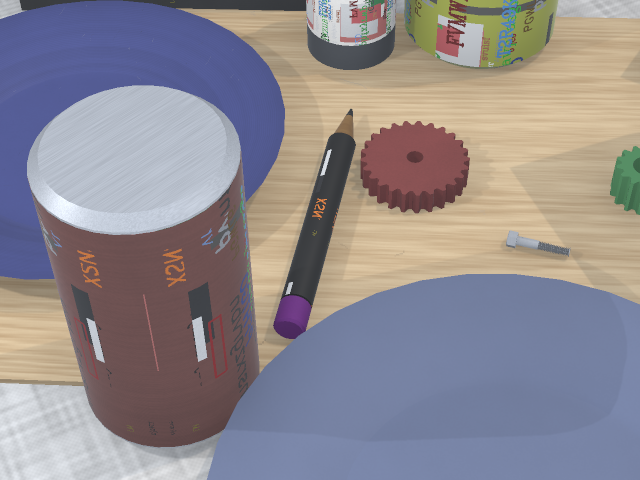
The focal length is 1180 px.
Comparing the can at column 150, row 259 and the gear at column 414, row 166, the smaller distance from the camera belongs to the can.
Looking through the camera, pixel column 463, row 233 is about 50.3 centimetres away.
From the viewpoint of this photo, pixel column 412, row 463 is 42.1 centimetres away.
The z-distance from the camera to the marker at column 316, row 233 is 48.6 centimetres.
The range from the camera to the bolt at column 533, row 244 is 49.2 centimetres.
